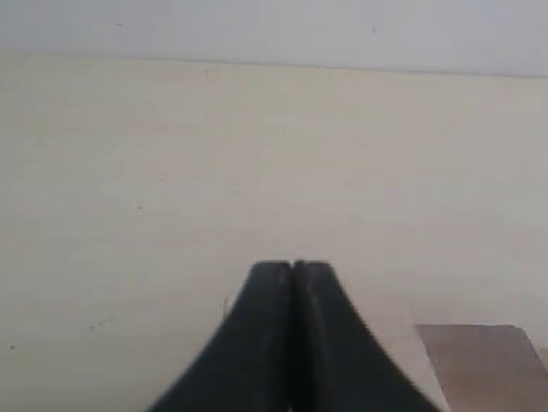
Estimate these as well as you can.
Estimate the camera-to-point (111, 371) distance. about 35.8 cm
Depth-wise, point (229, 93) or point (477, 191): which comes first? point (477, 191)
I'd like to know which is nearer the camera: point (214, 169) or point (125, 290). point (125, 290)
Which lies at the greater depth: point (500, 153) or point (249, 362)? point (500, 153)
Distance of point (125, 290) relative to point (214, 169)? about 13.7 cm
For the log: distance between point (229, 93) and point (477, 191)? about 23.8 cm
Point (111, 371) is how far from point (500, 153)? about 37.0 cm
